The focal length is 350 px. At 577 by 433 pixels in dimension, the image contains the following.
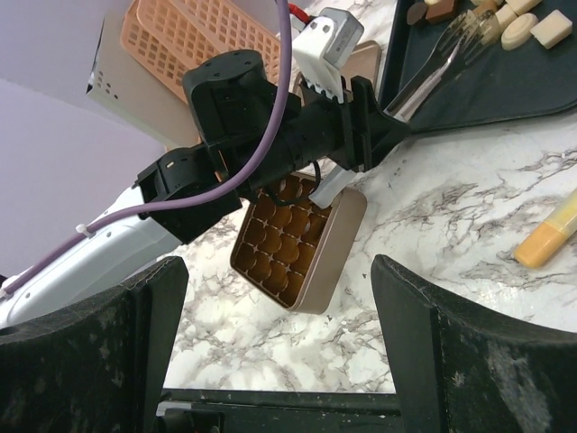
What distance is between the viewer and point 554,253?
316mm

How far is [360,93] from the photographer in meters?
0.330

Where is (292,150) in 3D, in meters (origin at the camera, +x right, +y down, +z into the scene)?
(0.001, -0.066, 0.338)

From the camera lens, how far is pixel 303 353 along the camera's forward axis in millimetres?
502

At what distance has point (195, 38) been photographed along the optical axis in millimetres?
672

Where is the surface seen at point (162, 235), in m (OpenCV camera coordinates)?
(-0.119, 0.015, 0.327)

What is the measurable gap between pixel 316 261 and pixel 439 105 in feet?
0.816

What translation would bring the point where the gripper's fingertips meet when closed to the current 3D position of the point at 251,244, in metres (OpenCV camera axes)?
(-0.058, 0.021, 0.428)

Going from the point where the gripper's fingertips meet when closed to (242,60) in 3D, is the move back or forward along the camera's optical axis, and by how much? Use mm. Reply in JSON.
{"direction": "forward", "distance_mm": 139}

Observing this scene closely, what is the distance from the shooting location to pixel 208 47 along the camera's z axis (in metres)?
0.694

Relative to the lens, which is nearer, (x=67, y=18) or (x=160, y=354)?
(x=160, y=354)

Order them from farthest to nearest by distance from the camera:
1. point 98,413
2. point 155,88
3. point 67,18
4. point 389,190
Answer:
point 67,18
point 155,88
point 389,190
point 98,413

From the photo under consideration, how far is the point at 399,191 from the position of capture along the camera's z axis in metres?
0.453

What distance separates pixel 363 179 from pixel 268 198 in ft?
0.533

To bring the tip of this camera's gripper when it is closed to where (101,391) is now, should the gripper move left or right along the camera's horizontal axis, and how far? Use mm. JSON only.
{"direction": "left", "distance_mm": 39}

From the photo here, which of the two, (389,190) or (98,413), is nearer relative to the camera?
(98,413)

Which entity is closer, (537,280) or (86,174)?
(537,280)

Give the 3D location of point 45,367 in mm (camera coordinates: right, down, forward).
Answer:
(-46, 28, 65)

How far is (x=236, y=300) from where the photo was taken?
646 mm

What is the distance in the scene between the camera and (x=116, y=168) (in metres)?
1.006

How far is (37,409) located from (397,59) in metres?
0.541

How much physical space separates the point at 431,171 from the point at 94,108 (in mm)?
955

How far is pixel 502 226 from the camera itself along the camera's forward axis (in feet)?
1.161

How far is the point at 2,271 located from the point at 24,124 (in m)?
0.372

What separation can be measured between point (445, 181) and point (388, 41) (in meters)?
0.262

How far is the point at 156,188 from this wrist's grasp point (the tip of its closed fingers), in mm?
223

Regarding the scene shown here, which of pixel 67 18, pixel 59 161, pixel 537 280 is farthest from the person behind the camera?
pixel 59 161
